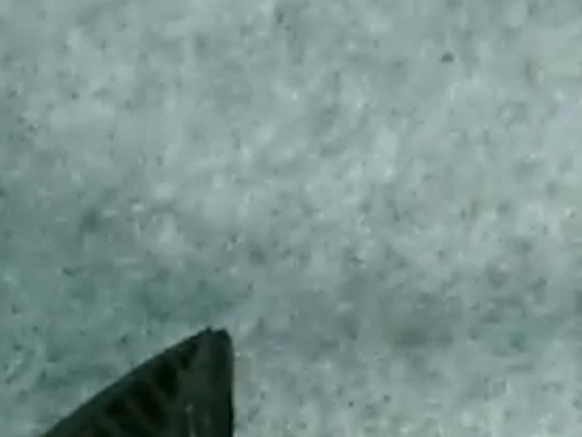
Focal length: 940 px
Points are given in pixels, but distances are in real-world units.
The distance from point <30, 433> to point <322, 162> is 5.7 centimetres.
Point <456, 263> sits 13.3 centimetres from the camera.
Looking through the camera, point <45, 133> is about 12.6 centimetres away.
